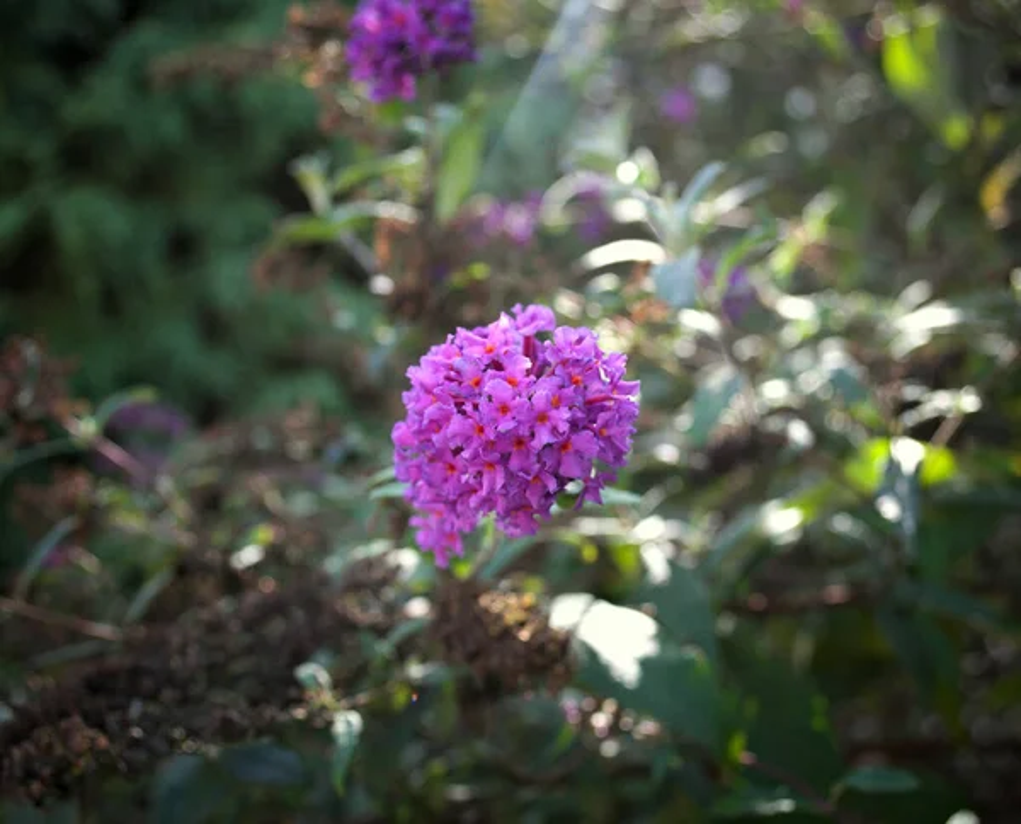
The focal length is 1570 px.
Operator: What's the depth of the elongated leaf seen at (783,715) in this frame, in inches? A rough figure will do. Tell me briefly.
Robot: 14 in from the camera.
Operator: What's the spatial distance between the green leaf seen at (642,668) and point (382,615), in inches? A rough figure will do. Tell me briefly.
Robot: Approximately 2 in.
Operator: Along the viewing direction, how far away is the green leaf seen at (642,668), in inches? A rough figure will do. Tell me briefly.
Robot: 12 in, roughly.
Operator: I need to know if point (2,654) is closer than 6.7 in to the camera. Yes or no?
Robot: no
